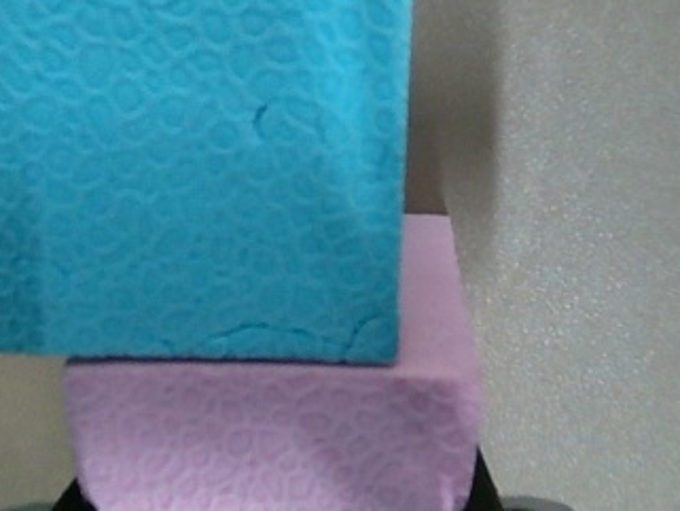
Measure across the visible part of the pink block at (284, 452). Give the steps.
True span ≈ 5.7 cm
Edges: (81, 483), (477, 424)
Span in the image = √((477 − 81)² + (483 − 424)²) = 400 px
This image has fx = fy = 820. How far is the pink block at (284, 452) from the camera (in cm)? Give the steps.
Depth = focal length × true span / span in the image = 820 × 5.7 / 400 = 11.7 cm
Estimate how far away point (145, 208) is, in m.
0.110
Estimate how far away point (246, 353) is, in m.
0.112
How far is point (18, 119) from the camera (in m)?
0.107
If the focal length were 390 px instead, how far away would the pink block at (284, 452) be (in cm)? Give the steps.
Depth = focal length × true span / span in the image = 390 × 5.7 / 400 = 5.6 cm
